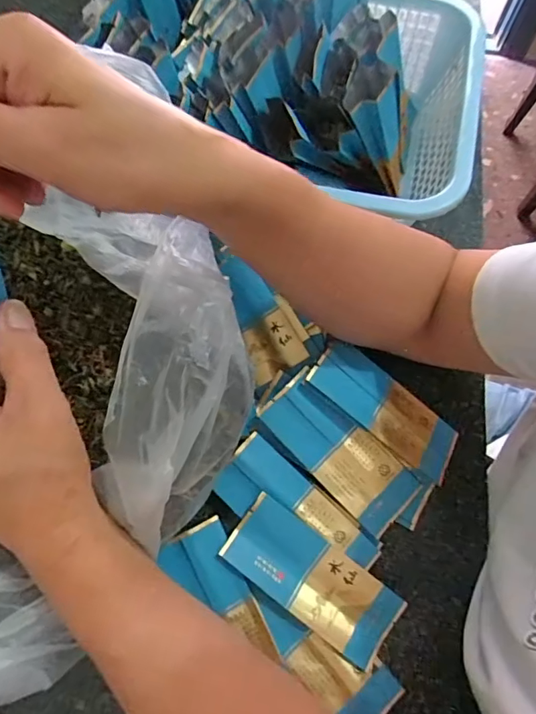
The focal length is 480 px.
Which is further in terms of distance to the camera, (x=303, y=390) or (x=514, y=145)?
(x=514, y=145)

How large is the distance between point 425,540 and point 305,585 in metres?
0.10

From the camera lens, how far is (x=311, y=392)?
0.36 meters

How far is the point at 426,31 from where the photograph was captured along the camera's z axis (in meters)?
0.47

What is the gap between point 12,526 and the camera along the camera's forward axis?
0.22 meters

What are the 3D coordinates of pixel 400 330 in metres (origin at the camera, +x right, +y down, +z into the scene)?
(0.095, -0.019, 0.345)

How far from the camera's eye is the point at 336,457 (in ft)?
1.20

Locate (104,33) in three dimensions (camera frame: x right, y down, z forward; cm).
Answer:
(-13.2, -26.0, 38.7)

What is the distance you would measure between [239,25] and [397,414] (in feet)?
1.12

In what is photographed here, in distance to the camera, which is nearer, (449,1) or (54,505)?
(54,505)

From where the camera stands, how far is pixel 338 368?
36.6 centimetres

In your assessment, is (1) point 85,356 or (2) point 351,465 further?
(2) point 351,465

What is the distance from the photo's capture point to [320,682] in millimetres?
331

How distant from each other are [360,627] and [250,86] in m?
0.41

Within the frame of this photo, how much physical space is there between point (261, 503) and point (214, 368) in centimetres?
15.7

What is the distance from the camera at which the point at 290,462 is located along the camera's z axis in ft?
1.20

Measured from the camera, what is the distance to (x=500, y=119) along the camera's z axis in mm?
1550

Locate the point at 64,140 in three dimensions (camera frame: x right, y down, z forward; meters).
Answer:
(-0.074, -0.079, 0.176)

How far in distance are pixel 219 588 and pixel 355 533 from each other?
0.346 feet

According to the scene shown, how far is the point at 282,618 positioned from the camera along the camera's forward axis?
34.1 centimetres

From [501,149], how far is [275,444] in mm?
1545

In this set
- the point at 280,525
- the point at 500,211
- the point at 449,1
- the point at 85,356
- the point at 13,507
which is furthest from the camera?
the point at 500,211

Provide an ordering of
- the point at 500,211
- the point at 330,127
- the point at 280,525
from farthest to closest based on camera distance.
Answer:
the point at 500,211, the point at 330,127, the point at 280,525
